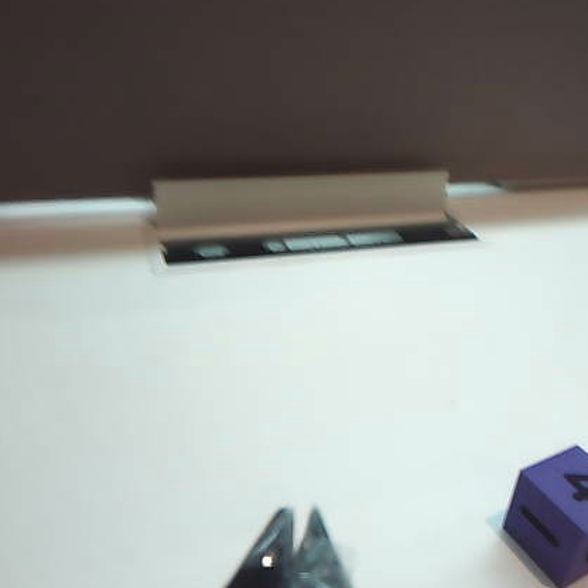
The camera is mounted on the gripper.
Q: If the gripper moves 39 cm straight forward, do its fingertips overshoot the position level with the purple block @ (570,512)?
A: Yes.
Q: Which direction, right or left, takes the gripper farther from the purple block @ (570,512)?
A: left
